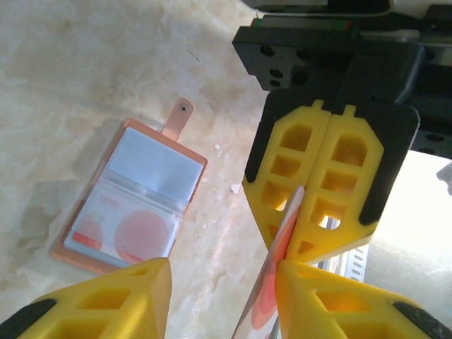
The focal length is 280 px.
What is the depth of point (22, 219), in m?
0.25
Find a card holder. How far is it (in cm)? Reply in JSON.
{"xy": [126, 219], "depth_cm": 27.9}
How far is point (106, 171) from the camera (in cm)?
28.4
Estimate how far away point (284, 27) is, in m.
0.11
